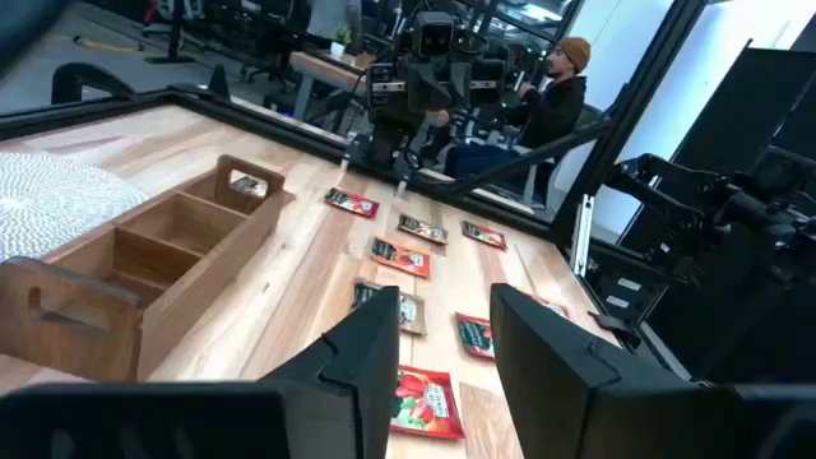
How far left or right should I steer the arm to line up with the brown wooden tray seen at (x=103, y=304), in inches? left: 7
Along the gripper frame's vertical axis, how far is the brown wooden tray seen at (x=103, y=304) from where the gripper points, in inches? down: 2
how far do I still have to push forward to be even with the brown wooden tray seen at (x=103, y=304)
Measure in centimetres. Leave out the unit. 9
